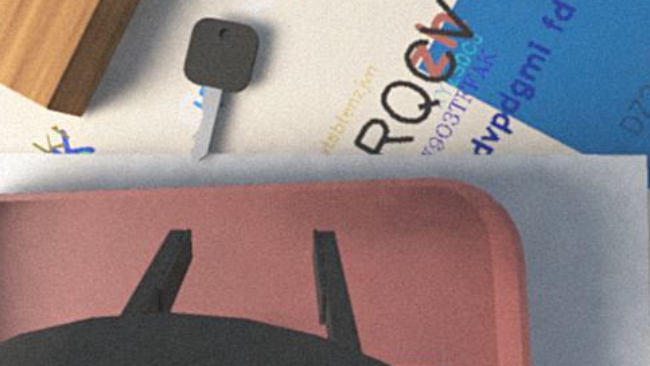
Prompt: Estimate the camera's range to the point at (x=563, y=148). Round it.
Response: 15 centimeters

Prompt: Can you estimate how far the block seen at (x=67, y=6) is from the key seen at (x=218, y=70)? Round it.
Response: 5 centimeters

Prompt: What distance is the block seen at (x=67, y=6) from the camera at? Round it.
Response: 14 centimeters

Prompt: Say the depth of the key seen at (x=218, y=70). Round it.
Response: 15 centimeters

Prompt: What's the length of the vector from the point at (x=475, y=102) to the point at (x=43, y=253)? Round it.
Response: 16 centimeters

Prompt: From the camera, how far is the point at (x=329, y=51)? Round it.
Response: 16 centimeters

